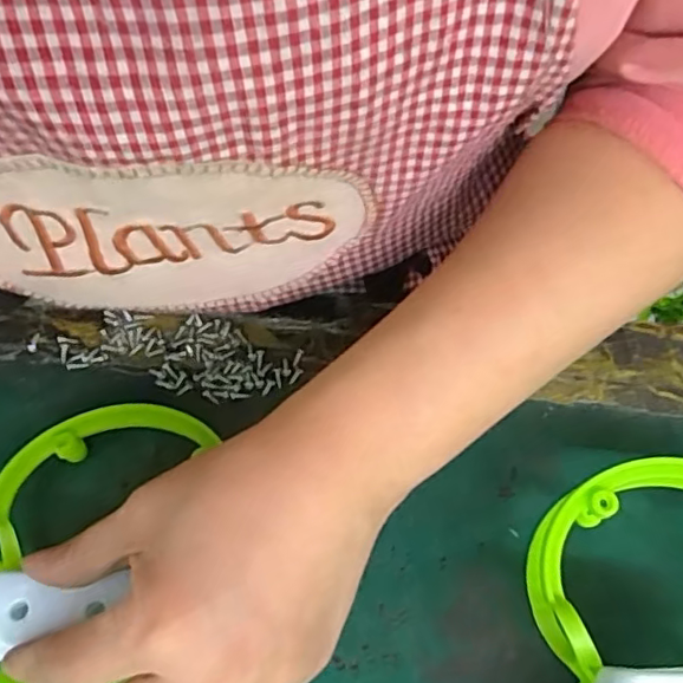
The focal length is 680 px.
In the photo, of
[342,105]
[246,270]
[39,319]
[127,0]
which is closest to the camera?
[127,0]

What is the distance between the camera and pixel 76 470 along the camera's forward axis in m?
0.297

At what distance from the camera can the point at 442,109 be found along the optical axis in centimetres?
18.7

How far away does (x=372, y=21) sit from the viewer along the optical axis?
15.3cm

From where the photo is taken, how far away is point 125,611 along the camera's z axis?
0.182 meters

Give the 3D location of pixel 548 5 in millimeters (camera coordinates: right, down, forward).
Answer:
(48, -77, 161)

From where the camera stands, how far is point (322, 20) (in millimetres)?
149

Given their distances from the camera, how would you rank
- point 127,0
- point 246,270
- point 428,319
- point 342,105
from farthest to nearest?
point 246,270 → point 428,319 → point 342,105 → point 127,0

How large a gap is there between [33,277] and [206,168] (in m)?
0.093

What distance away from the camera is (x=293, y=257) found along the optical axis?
0.247 m

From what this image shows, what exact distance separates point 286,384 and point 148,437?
0.065 metres

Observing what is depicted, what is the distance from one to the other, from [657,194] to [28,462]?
0.257 m

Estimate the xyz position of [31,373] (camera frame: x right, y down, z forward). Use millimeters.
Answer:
(-142, 16, 321)

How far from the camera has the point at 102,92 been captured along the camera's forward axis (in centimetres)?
16.0

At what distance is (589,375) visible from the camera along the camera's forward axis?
30.3 centimetres

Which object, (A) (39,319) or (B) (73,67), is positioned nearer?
(B) (73,67)

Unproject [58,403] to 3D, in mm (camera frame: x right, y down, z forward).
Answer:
(-127, 29, 312)

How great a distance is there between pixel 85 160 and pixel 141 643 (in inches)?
4.90

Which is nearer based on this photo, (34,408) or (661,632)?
(661,632)

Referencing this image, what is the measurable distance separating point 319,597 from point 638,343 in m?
0.192

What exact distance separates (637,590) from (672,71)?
19.3cm

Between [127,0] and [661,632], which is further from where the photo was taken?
[661,632]

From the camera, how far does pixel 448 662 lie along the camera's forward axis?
10.08 inches
